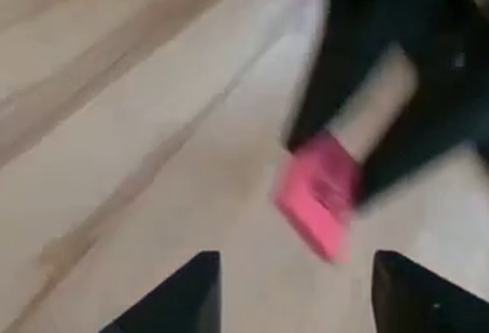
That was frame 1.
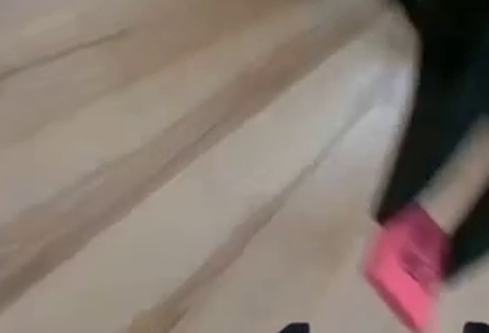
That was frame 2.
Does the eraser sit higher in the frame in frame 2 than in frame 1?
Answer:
no
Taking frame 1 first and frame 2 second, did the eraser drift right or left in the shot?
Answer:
right
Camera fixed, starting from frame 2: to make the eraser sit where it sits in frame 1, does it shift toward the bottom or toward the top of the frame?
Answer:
toward the top
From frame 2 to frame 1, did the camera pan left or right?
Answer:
right
